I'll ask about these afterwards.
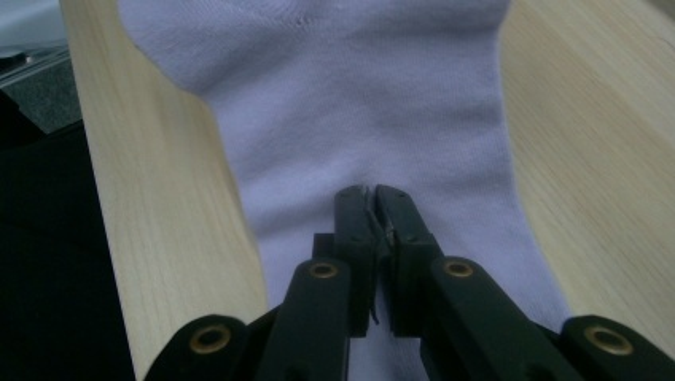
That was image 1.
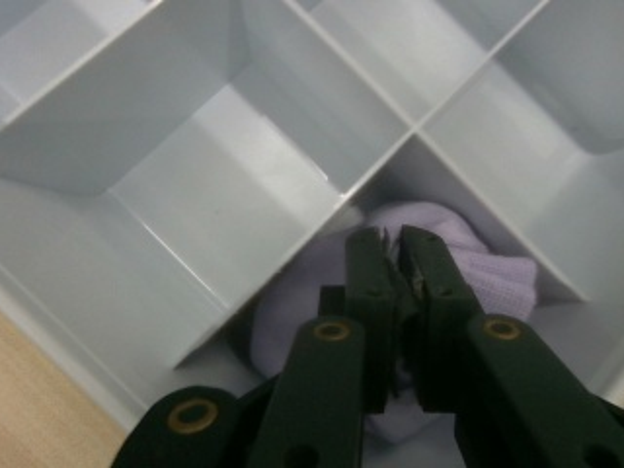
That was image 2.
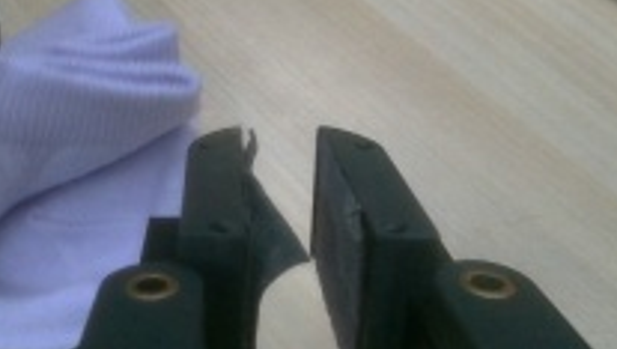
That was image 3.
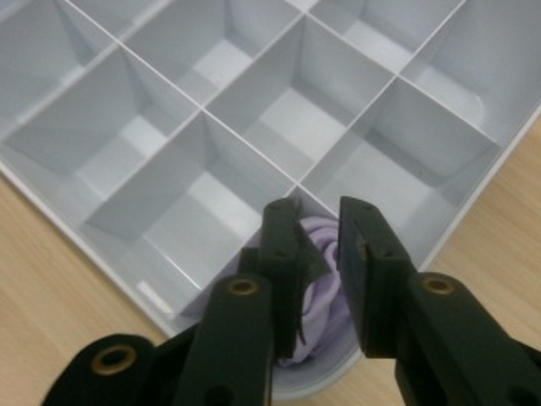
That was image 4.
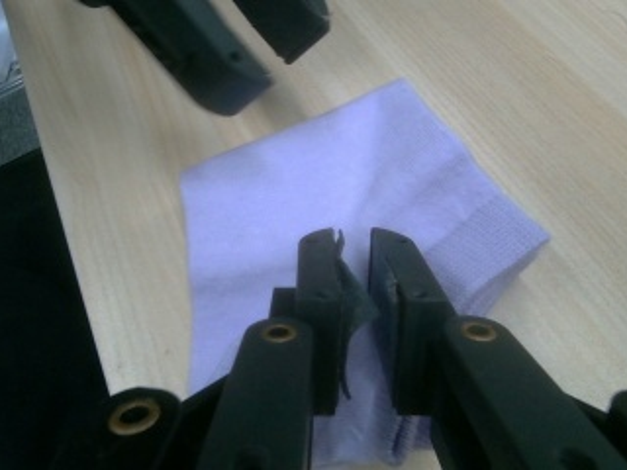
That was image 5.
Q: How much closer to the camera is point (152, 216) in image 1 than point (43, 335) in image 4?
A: 3.3 inches
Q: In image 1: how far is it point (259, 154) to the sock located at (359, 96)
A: about 1.6 inches
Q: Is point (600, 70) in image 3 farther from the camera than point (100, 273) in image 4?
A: no
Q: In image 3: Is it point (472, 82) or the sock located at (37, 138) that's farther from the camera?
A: point (472, 82)
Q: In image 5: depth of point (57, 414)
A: about 8.1 inches
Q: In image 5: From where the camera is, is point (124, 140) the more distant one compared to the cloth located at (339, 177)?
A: yes
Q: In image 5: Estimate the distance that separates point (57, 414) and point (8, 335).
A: about 1.9 inches
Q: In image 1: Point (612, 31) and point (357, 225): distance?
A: about 5.5 inches
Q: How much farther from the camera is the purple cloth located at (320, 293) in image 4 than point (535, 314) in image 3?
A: 3.2 inches
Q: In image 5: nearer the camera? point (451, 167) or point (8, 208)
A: point (451, 167)
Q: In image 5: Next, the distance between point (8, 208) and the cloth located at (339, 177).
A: about 8.9 inches
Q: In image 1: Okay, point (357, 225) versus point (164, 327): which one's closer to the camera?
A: point (357, 225)
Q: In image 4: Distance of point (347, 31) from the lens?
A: about 10.2 inches
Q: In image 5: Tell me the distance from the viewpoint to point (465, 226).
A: about 4.2 inches
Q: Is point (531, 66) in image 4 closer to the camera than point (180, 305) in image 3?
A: no
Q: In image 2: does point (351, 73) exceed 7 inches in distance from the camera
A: no
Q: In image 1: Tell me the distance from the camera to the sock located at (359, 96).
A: about 4.9 inches
